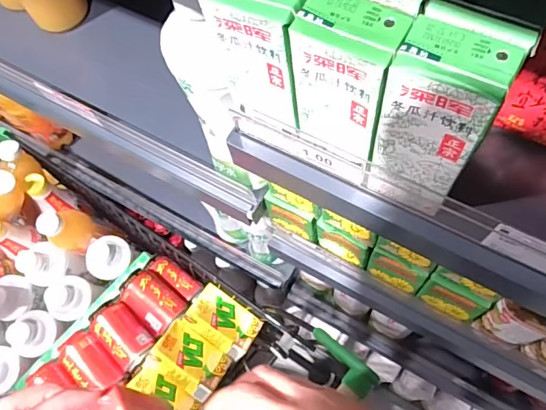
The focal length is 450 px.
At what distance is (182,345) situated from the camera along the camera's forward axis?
663mm

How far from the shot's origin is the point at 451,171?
0.880 ft

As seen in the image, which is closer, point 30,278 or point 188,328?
point 188,328

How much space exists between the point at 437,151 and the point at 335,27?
0.296ft

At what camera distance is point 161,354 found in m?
0.644

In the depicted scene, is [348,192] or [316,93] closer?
[316,93]

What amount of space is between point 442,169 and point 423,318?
1.105 feet

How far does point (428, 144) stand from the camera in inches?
10.29

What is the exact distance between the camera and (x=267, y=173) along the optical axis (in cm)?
37.4

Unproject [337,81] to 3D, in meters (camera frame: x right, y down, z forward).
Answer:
(0.036, -0.069, 0.255)

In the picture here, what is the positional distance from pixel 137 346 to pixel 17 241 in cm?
33.6

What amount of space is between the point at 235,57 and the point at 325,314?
0.699 metres

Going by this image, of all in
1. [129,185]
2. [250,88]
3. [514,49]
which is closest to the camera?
[514,49]

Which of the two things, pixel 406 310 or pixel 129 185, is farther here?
pixel 129 185

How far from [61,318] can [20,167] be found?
0.309 meters

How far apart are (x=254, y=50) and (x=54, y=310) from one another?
741 millimetres

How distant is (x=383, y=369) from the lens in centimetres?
101.5

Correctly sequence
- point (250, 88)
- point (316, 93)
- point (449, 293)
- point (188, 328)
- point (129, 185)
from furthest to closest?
point (129, 185) → point (188, 328) → point (449, 293) → point (250, 88) → point (316, 93)

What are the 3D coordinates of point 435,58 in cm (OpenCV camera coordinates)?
(7.8, -7.0, 21.9)

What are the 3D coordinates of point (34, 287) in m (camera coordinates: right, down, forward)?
(-0.446, 0.153, 0.852)

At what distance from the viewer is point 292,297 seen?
3.030 ft

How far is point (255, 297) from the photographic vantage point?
1.168 meters

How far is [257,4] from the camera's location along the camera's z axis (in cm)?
24.8
